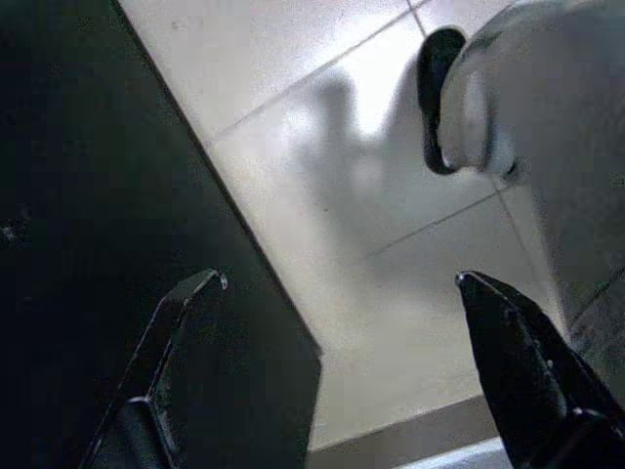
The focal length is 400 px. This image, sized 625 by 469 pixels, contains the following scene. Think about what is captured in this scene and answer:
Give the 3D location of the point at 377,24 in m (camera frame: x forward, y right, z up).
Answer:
(0.546, 0.085, 0.288)

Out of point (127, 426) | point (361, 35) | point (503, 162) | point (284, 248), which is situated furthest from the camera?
point (284, 248)

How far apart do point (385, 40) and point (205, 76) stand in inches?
10.48

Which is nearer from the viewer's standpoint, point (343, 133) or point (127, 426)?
point (127, 426)

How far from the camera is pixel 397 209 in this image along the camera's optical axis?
2.072 ft

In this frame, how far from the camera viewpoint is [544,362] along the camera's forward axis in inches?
2.84

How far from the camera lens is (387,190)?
2.045 ft

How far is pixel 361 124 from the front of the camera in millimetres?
594

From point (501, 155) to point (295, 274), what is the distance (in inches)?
18.78

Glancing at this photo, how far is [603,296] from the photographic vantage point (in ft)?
0.369

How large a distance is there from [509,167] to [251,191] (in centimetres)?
45.4

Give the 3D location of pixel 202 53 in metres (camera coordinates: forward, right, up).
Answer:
(0.582, -0.166, 0.265)

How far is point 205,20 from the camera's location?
22.30 inches

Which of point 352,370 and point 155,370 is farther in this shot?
point 352,370

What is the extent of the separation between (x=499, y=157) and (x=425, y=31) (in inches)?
14.79

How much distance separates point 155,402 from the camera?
6.9 centimetres

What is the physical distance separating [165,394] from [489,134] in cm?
22.5

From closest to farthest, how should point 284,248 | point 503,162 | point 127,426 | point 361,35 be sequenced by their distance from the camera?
1. point 127,426
2. point 503,162
3. point 361,35
4. point 284,248

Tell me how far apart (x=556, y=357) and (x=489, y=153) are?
0.669 feet

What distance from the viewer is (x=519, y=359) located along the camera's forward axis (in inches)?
3.14

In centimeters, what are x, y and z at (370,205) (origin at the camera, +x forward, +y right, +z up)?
(63.4, 8.7, 4.5)

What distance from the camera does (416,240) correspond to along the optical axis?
645 mm

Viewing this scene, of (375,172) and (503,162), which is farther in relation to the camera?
(375,172)
